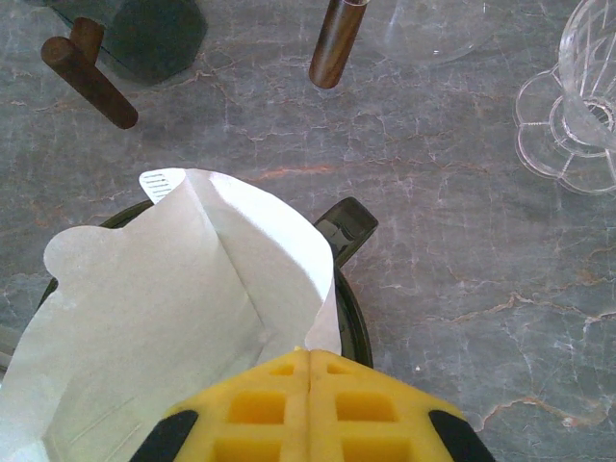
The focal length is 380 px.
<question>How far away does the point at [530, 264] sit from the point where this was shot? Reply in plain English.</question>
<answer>The camera is separated from the point at [530, 264] by 0.252 m.</answer>
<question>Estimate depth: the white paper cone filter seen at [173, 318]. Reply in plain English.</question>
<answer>In this image, the depth of the white paper cone filter seen at [173, 318] is roughly 0.114 m.</answer>
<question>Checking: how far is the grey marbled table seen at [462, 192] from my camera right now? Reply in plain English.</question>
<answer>The grey marbled table seen at [462, 192] appears at a camera distance of 0.264 m.</answer>
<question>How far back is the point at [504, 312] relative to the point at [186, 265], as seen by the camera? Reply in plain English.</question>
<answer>The depth offset of the point at [504, 312] relative to the point at [186, 265] is 0.140 m.</answer>
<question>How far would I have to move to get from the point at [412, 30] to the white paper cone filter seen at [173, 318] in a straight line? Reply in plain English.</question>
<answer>The distance of the point at [412, 30] from the white paper cone filter seen at [173, 318] is about 0.273 m.</answer>
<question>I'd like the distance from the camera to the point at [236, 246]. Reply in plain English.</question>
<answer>The distance between the lens and the point at [236, 246] is 0.113 m.</answer>
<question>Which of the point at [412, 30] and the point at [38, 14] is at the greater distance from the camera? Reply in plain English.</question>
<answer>Of the point at [412, 30] and the point at [38, 14], the one sitting further away is the point at [38, 14].</answer>
